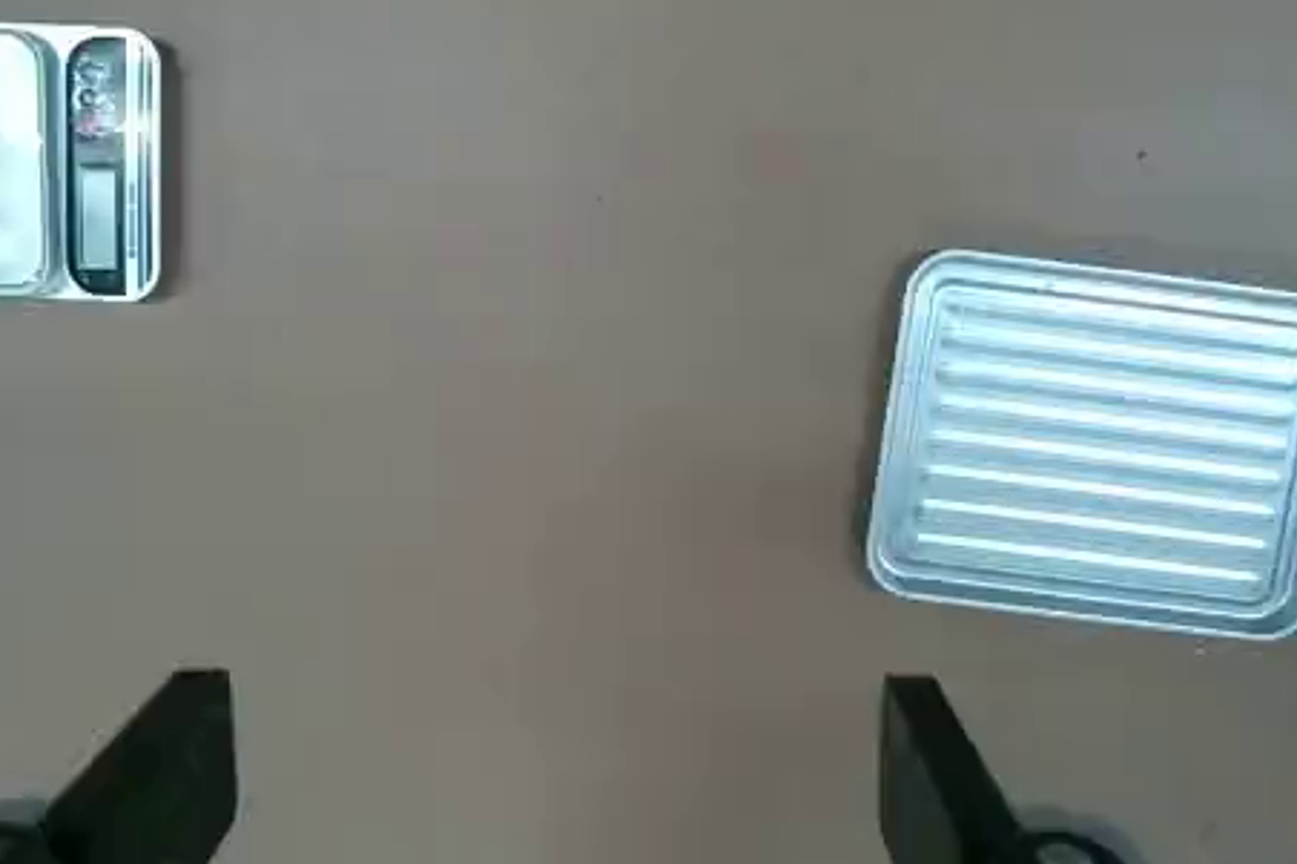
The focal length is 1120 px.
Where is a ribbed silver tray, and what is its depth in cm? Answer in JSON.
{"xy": [1114, 446], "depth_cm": 62.9}
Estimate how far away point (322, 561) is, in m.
0.648
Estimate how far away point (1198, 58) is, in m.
0.606
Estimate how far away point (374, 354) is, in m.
0.634
